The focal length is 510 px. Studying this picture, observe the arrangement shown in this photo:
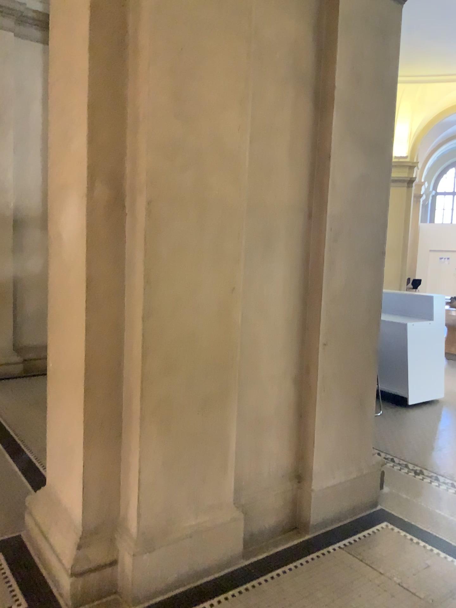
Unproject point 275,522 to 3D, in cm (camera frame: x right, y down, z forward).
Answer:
(27, 124, 279)

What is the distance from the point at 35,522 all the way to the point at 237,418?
1.14 meters

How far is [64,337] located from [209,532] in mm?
1159

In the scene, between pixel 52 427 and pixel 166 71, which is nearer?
pixel 166 71

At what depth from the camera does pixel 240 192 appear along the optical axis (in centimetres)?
236

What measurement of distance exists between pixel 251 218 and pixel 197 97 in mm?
644

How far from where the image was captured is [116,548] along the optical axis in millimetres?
2287

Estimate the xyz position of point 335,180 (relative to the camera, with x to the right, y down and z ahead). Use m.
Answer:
(0.59, -0.64, 2.76)

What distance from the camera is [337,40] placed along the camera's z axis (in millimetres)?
2693

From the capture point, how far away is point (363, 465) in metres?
3.12

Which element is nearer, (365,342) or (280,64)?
(280,64)

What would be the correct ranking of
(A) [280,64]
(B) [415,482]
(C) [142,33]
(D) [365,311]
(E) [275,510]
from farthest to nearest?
(B) [415,482] > (D) [365,311] > (E) [275,510] > (A) [280,64] > (C) [142,33]

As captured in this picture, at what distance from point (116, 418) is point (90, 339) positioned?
0.39 metres

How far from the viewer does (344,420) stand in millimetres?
2971

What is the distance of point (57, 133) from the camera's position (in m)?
2.43

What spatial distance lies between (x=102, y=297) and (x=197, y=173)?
68cm

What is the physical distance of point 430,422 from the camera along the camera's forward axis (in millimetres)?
4785

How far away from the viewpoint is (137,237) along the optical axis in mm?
2176

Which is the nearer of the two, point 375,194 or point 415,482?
point 375,194

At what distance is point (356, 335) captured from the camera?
2959 millimetres

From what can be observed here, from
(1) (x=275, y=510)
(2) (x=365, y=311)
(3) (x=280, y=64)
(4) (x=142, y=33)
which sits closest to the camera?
(4) (x=142, y=33)

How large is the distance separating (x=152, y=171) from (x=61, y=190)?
1.75 feet

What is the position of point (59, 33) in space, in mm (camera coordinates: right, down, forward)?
(-752, -1184, 2268)
